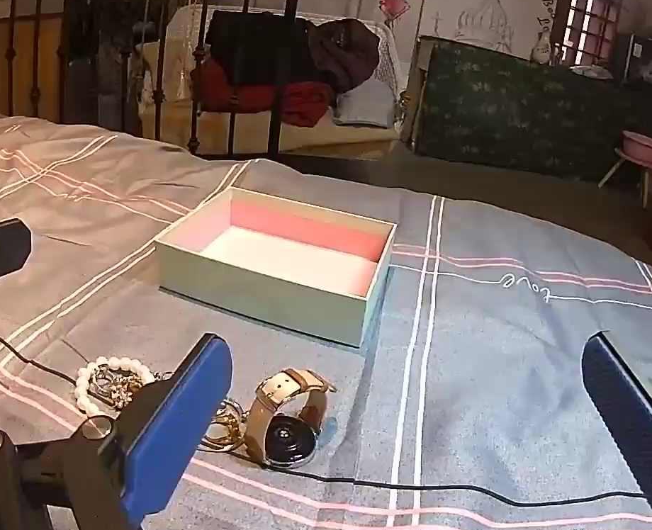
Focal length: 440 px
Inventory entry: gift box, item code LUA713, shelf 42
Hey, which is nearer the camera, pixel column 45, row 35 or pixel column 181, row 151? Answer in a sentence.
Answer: Depth-wise, of pixel column 45, row 35 and pixel column 181, row 151, the nearer is pixel column 181, row 151.
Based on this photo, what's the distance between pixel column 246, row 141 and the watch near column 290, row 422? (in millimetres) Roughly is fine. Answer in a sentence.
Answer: The direct distance between pixel column 246, row 141 and the watch near column 290, row 422 works out to 1480 millimetres.
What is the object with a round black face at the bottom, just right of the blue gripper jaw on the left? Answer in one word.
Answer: Watch
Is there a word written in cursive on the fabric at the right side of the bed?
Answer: Yes, there is.
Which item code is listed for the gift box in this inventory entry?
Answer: The item code listed for the gift box is LUA713.
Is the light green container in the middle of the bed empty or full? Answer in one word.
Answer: Empty
